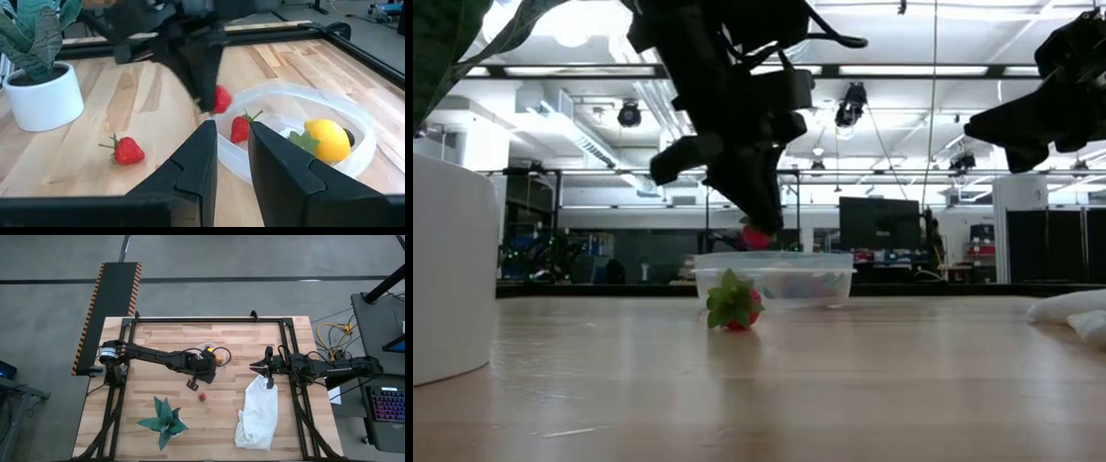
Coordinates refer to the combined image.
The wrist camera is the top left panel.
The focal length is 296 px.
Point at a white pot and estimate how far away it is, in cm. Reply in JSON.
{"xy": [42, 98], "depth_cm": 41.3}
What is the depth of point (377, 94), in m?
0.479
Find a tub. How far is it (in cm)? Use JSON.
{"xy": [361, 158], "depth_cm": 28.6}
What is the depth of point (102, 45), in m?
0.737
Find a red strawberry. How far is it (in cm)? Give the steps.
Position in the image: (220, 99)
Edges: (222, 113), (223, 87)
Size in pixels = sqrt((223 - 222)^2 + (113 - 87)^2) = 26 px
True size: about 2.9 cm
Depth = focal length * true size / size in pixels = 296 * 2.9 / 26 = 33.0 cm
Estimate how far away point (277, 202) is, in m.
0.077
